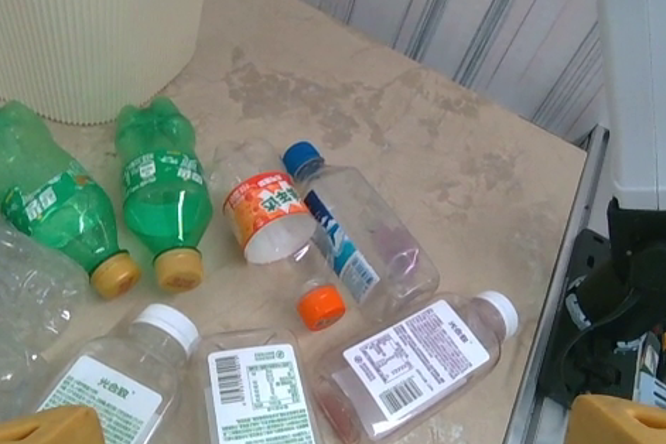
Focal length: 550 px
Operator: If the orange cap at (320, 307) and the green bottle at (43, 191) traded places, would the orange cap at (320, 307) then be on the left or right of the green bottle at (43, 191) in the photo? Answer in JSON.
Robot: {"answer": "left"}
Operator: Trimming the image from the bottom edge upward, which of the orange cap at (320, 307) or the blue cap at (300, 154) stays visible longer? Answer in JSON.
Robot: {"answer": "the blue cap"}
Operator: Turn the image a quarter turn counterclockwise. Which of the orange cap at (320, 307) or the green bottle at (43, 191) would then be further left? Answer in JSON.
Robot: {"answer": "the green bottle"}
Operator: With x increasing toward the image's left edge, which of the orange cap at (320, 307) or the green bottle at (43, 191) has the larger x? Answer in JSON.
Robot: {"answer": "the green bottle"}
